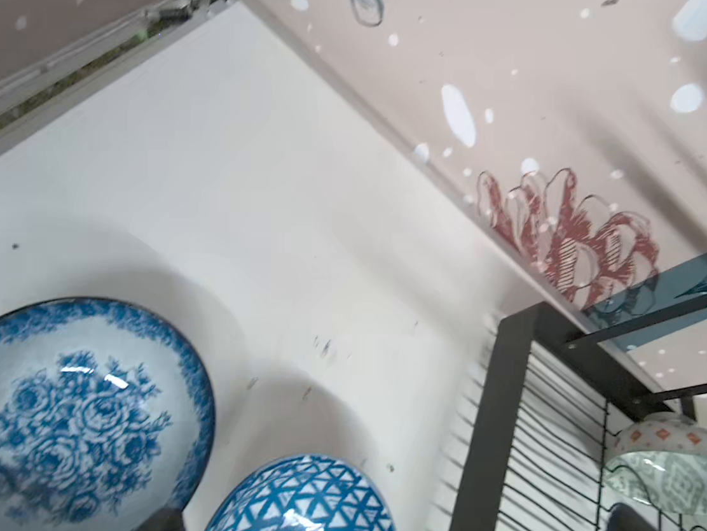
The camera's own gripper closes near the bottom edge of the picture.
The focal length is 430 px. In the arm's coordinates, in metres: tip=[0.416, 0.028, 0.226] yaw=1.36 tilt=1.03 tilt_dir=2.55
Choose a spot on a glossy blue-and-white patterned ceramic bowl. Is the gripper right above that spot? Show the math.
Glossy blue-and-white patterned ceramic bowl: at (56, 433)
Spot straight below the gripper: (221, 516)
Gap right in the image ≈ -0.081 m
Gap up in the image ≈ 0.037 m
Image right, in the arm's axes = (cos(yaw), sin(yaw)) = (cos(1.36), sin(1.36)) = (0.209, 0.978)
Image up, in the arm's axes = (-sin(yaw), cos(yaw)) = (-0.978, 0.209)
Move = gap right × image right + gap up × image up = -0.081 × (0.209, 0.978) + 0.037 × (-0.978, 0.209) = (-0.053, -0.071) m
Target = tip + move = (0.416, 0.028) + (-0.053, -0.071) = (0.363, -0.043) m
Length of the move = √((-0.053)² + (-0.071)²) = 0.089 m
Lined up (within 0.02 m)? 0.089 ≥ 0.02, so no
